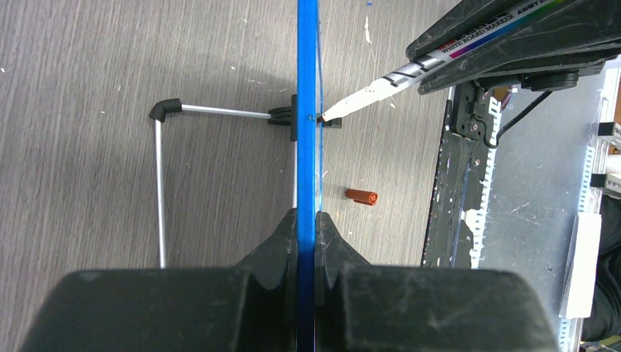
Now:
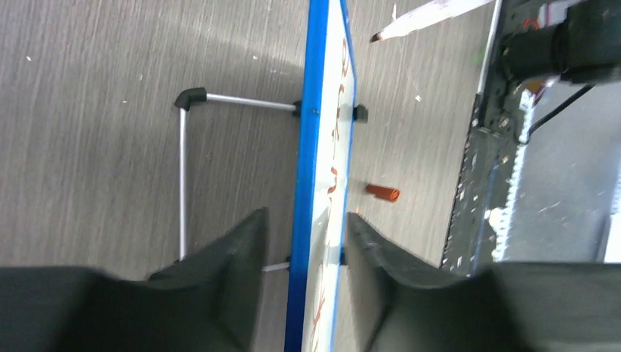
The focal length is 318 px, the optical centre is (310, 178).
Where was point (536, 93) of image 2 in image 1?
[503, 98]
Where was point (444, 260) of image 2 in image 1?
[424, 261]
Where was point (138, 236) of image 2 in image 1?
[117, 246]
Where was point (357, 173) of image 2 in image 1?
[336, 178]
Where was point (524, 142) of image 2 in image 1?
[494, 145]
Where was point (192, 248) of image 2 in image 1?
[174, 256]
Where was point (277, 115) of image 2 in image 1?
[255, 124]
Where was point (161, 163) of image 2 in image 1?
[141, 173]
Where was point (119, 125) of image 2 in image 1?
[97, 135]
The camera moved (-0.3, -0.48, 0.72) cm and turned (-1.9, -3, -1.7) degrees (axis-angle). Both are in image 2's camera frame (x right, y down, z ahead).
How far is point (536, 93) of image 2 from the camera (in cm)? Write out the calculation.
Match in image 1: (503, 98)
Lens distortion: small
Corrected for the turn = (503, 98) rotated by (1.9, 3, 1.7) degrees = (531, 90)
Disparity in x = 531 - 536 = -5 px, too small to triangulate
Depth ≈ 46.4 cm
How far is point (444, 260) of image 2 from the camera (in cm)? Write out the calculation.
Match in image 1: (424, 261)
Lens distortion: small
Corrected for the turn = (424, 261) rotated by (1.9, 3, 1.7) degrees = (440, 255)
Disparity in y = 255 - 260 = -5 px, too small to triangulate
Depth ≈ 41.5 cm
